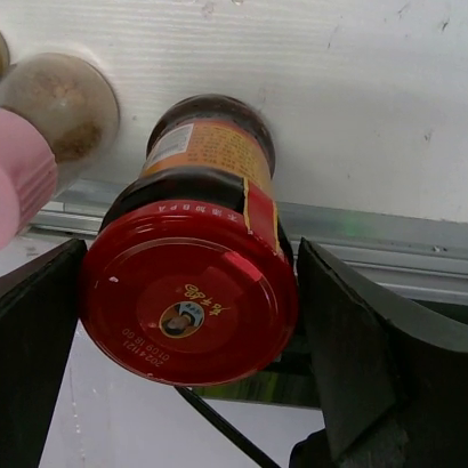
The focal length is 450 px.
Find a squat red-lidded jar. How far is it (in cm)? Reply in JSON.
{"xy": [190, 288], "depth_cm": 12.0}
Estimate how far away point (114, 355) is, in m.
0.133
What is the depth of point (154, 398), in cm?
34.5
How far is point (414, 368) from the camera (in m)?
0.066
